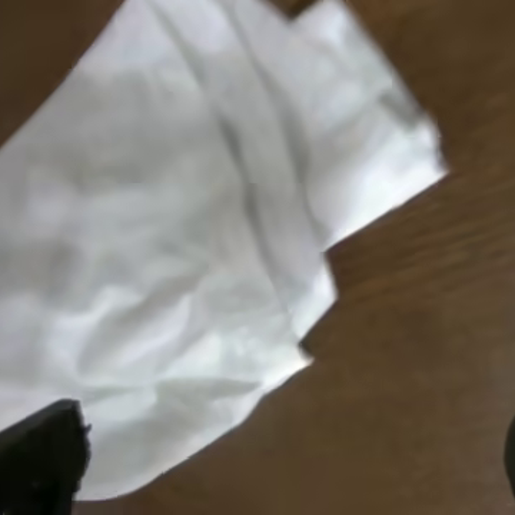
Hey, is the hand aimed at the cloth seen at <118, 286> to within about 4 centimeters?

Nope.

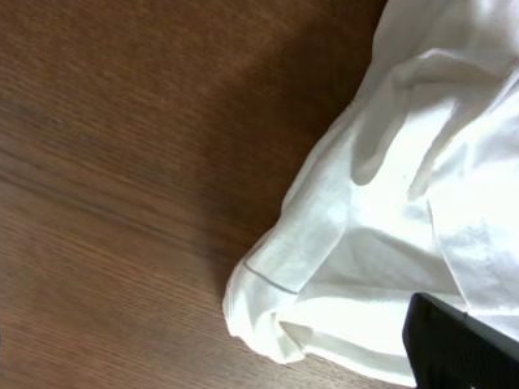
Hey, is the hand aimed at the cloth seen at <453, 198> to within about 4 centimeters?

Nope.

